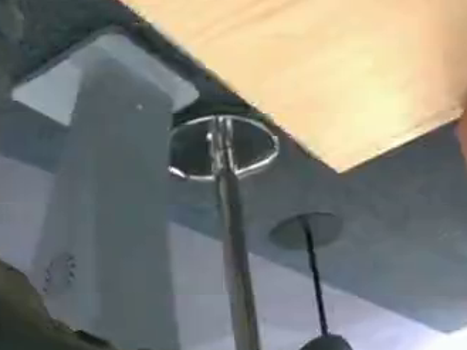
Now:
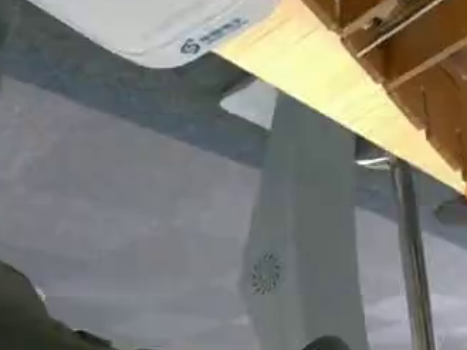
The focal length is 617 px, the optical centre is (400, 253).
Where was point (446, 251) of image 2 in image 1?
[280, 279]
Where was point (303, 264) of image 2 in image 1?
[102, 264]
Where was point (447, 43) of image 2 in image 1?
out of view
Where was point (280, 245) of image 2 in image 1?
[76, 245]
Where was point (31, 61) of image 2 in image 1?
out of view
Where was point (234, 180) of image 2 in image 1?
[37, 194]
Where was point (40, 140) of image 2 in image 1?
out of view
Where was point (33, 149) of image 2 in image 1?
out of view
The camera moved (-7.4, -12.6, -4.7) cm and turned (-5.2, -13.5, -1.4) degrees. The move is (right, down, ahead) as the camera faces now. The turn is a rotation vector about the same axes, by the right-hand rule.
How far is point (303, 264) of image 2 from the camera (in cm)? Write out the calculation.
Same point in image 1: (102, 264)
Lens distortion: small
With the camera's turn undone = (102, 264) rotated by (5.2, 13.5, 1.4) degrees = (266, 204)
Parallax in y = 204 − 264 = -60 px
Pixels from centre = 204 − 253 = -49 px
Depth = (focal length × move down − pixels from centre × move ahead) / parallax = (617 × (-12.6) − (-49) × (-4.7)) / (-60) = (-7774.2 − 230.3) / (-60) = -8004.5 / (-60) = 133.4 cm
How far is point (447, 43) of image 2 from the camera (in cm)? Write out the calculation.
Same point in image 1: out of view, so can't triangulate
Estimated depth ≈ 21.2 cm
